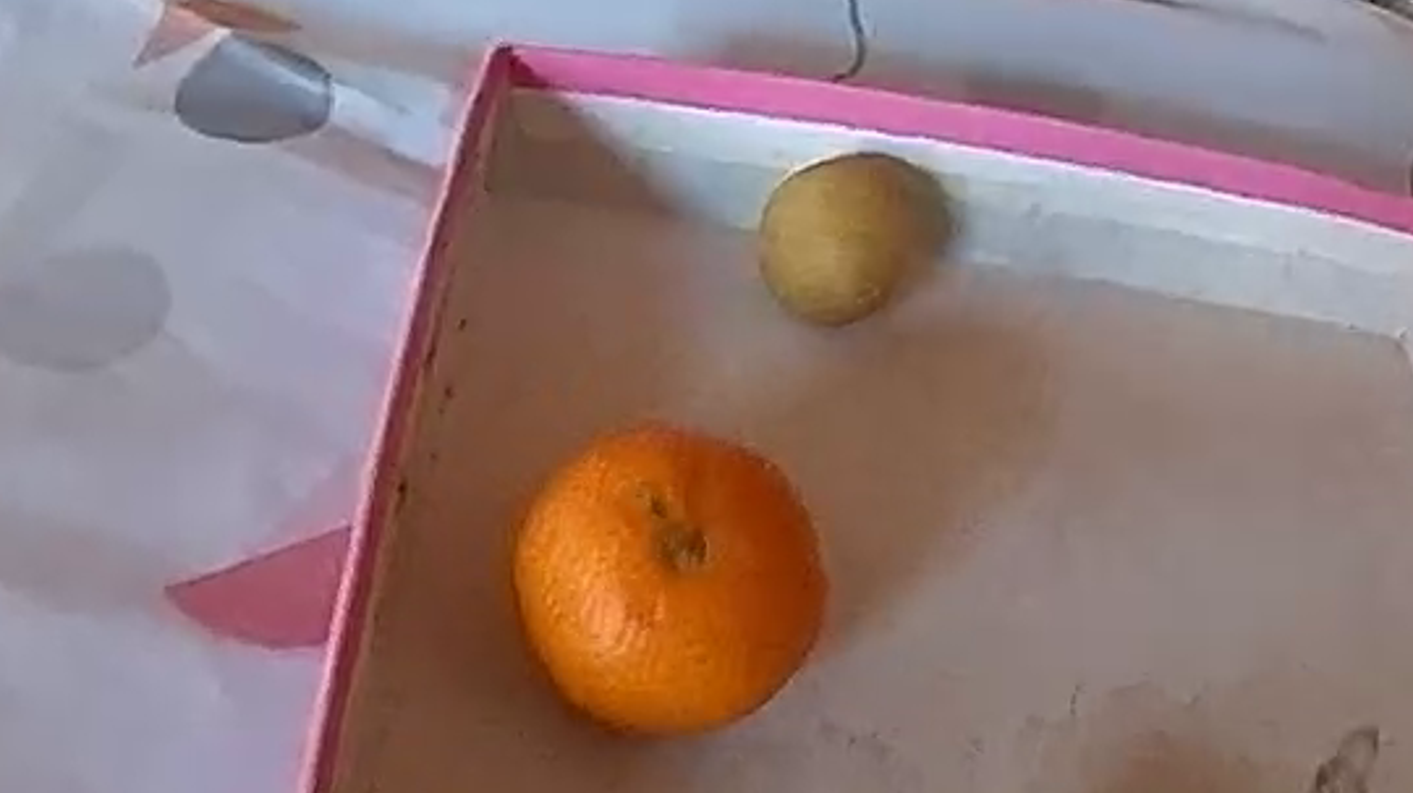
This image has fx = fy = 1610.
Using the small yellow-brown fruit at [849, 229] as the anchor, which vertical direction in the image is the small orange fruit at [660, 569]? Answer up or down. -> down
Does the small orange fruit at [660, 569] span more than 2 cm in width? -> yes
